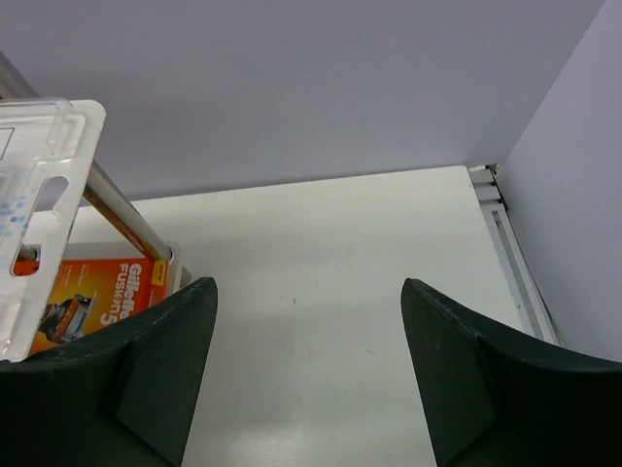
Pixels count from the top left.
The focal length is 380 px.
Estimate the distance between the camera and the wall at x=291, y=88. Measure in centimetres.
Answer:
The wall at x=291, y=88 sits 40 centimetres from the camera.
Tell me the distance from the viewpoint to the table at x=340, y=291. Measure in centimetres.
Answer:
Measured from the camera, the table at x=340, y=291 is 47 centimetres away.
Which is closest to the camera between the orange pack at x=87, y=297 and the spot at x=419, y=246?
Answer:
Looking at the orange pack at x=87, y=297 and the spot at x=419, y=246, what sits nearer the lens is the orange pack at x=87, y=297.
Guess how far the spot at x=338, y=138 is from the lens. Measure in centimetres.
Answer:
The spot at x=338, y=138 appears at a camera distance of 48 centimetres.
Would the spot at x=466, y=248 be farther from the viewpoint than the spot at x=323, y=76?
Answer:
yes
